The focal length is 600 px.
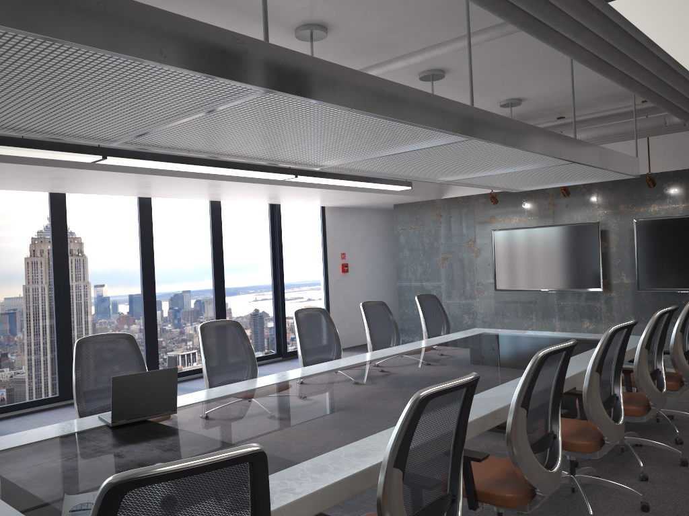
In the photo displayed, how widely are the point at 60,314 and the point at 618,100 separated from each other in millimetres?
7161

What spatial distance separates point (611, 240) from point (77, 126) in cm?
718

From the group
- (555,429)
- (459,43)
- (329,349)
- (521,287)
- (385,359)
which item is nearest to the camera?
(555,429)

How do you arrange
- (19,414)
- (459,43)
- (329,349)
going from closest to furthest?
1. (459,43)
2. (329,349)
3. (19,414)

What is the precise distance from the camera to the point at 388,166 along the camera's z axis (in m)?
4.71

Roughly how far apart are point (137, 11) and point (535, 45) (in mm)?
4004

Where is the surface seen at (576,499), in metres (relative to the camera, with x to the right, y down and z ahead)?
(1.48, 1.54, 3.80)

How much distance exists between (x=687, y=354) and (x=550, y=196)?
4.10 m

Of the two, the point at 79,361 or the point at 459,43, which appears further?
the point at 459,43

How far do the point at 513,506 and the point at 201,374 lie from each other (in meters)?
6.47

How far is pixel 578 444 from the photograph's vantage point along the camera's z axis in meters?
3.49

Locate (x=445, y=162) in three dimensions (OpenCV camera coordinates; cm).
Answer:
(79, -74, 465)

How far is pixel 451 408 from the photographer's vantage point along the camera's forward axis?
228 centimetres

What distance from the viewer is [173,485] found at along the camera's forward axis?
1.43 meters

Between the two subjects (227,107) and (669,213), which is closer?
(227,107)

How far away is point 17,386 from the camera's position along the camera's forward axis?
6.81 m

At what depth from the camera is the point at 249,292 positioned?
9.34 metres

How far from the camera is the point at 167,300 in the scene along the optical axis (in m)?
8.27

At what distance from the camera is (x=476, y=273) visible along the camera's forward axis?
31.3 ft

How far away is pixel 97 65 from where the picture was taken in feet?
6.83

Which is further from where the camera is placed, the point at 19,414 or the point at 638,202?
the point at 638,202

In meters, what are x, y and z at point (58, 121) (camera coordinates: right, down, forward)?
(-1.35, -0.65, 2.82)

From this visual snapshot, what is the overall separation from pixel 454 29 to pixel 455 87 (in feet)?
5.43
